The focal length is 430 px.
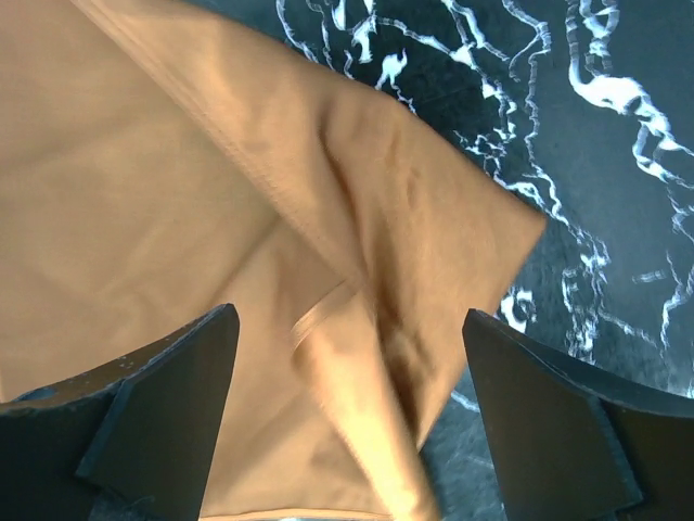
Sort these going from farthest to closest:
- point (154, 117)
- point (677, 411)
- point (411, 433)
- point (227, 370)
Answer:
point (411, 433) → point (154, 117) → point (227, 370) → point (677, 411)

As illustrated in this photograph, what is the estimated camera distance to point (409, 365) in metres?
0.24

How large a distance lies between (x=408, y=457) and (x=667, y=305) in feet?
0.52

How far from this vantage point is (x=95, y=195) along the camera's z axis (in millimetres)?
244

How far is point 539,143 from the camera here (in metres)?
0.21

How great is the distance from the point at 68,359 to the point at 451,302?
0.25m

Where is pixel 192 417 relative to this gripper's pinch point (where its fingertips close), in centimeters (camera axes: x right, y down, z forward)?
(-4.1, 2.1, -3.6)

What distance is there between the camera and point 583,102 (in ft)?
0.66

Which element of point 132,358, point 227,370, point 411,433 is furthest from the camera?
point 411,433

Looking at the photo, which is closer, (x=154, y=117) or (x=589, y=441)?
(x=589, y=441)

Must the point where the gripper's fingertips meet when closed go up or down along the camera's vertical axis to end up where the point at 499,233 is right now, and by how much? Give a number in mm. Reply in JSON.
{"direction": "up", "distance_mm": 36}

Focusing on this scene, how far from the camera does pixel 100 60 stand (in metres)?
0.22

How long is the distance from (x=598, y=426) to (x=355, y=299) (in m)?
0.15

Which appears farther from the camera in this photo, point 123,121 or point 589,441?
point 123,121

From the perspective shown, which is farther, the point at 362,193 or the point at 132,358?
the point at 362,193

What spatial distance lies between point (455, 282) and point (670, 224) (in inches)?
4.27

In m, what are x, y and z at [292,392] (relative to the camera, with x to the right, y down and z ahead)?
(-0.036, 0.078, 0.261)

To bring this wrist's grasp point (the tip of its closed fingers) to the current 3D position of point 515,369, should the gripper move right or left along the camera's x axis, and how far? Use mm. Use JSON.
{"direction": "right", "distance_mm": 42}

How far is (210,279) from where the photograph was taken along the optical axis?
9.76 inches

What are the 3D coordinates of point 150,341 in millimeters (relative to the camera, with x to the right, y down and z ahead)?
(-126, 48, 264)

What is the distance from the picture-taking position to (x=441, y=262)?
228 mm

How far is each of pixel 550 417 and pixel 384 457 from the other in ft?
0.55

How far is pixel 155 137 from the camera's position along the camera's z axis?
0.23 meters

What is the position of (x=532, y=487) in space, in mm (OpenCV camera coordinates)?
(41, 50, 95)

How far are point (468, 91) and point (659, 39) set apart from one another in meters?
0.09

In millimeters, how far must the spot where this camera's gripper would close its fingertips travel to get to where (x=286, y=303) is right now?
103

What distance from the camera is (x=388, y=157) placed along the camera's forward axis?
217 millimetres
